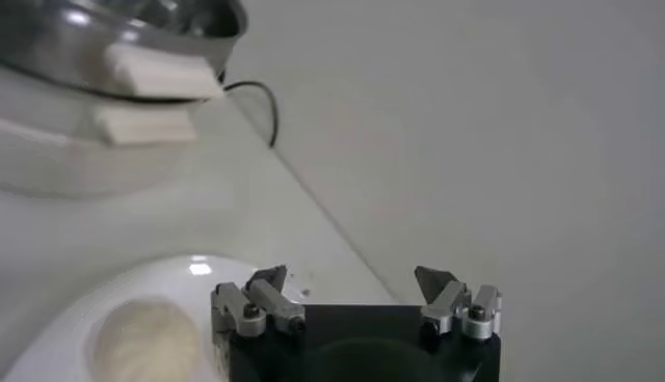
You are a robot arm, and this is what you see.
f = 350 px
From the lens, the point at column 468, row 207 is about 19.4 in away.
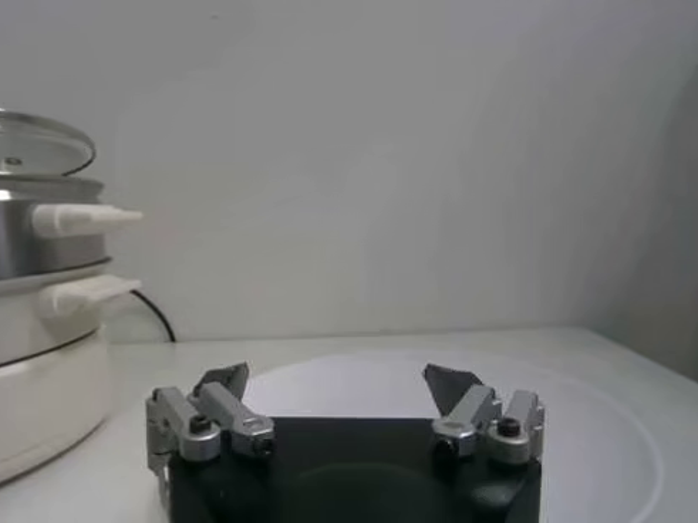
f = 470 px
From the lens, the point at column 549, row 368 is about 21.4 in away.
